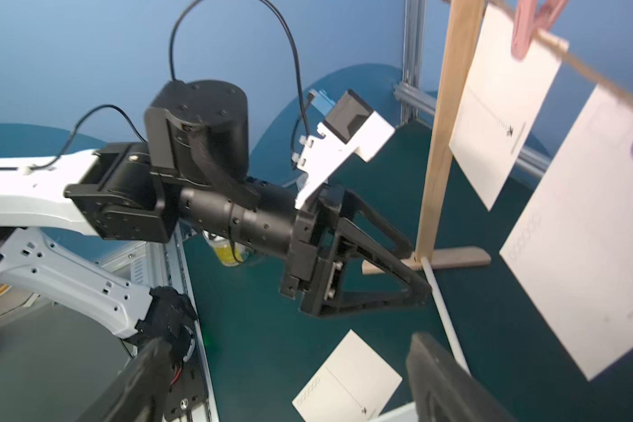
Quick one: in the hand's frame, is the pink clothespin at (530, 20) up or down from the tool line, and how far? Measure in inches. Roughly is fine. up: 4
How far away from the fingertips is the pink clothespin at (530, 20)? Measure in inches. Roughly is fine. 10
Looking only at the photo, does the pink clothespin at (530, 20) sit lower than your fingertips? no
